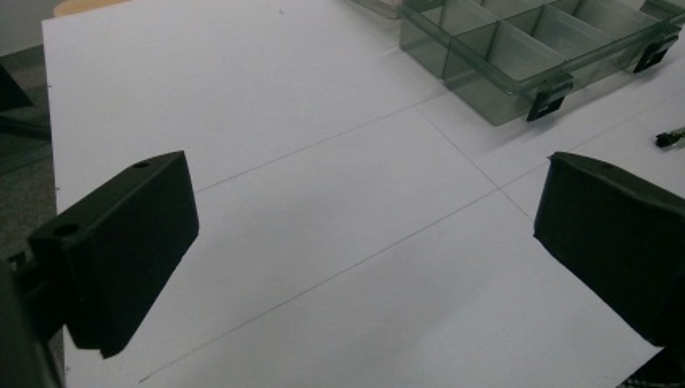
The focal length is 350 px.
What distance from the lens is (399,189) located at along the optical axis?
22.2cm

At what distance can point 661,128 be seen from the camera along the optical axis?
0.251m

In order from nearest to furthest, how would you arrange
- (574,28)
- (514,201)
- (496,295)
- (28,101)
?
1. (496,295)
2. (514,201)
3. (574,28)
4. (28,101)

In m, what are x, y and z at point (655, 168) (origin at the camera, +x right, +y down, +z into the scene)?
(0.205, -0.017, 0.229)

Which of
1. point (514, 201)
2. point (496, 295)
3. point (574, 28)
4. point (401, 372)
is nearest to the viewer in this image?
point (401, 372)

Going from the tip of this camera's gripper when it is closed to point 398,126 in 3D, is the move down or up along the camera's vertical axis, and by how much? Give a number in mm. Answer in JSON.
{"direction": "up", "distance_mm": 45}

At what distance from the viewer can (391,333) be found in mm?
170

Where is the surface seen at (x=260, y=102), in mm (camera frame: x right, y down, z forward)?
(-64, -72, 274)

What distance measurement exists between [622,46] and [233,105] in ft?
0.947

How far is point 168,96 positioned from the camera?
0.916 ft

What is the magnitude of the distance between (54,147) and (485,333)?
301mm

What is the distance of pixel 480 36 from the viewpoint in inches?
10.44

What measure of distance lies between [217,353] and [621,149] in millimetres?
283

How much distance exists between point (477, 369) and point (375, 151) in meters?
0.143

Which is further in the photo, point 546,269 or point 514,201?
point 514,201

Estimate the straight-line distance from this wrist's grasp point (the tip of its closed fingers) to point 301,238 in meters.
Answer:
0.103

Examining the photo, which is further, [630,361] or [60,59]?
[60,59]

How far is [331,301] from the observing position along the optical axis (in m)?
0.180

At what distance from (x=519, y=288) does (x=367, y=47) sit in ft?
0.782

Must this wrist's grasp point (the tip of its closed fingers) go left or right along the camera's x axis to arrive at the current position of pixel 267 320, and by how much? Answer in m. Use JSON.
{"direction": "left", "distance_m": 0.042}

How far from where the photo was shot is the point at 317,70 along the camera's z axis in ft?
0.979

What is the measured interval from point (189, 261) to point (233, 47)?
0.213m

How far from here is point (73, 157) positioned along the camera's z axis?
0.786 feet

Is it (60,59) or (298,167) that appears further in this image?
(60,59)

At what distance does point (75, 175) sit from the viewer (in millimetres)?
230

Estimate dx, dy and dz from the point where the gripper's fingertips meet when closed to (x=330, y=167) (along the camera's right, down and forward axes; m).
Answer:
(-0.013, -0.013, 0.126)

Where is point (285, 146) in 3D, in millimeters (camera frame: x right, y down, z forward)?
(-40, -34, 246)
